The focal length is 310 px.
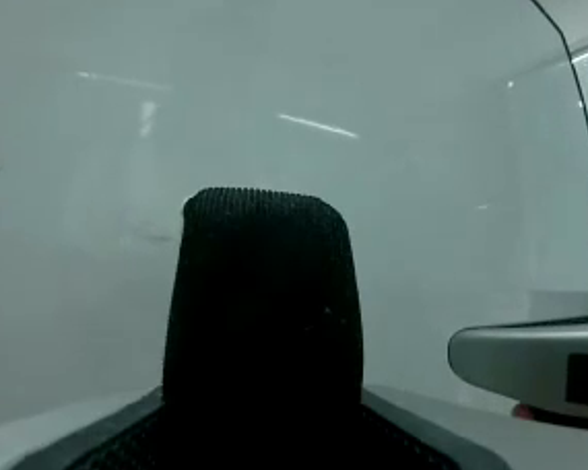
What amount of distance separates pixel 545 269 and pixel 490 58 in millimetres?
250

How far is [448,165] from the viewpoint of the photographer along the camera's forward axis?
251mm

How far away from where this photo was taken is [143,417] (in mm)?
79

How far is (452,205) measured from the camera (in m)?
0.247

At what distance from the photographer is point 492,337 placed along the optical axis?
125 mm

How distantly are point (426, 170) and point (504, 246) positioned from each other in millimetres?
117

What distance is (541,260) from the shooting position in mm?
309

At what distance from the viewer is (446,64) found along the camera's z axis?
0.902 ft

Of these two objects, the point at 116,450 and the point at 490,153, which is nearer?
the point at 116,450

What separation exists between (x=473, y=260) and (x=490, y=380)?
14.8 cm

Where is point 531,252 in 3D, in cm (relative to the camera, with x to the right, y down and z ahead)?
(25.4, 1.8, 29.7)

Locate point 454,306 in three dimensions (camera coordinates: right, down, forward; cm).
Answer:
(13.1, 5.7, 23.8)

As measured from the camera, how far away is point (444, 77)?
0.270 m

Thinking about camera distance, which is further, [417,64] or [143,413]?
[417,64]

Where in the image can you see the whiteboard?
(112,122)

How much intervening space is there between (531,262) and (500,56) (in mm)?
250

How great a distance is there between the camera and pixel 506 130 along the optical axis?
0.300m

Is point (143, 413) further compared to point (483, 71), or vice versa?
point (483, 71)
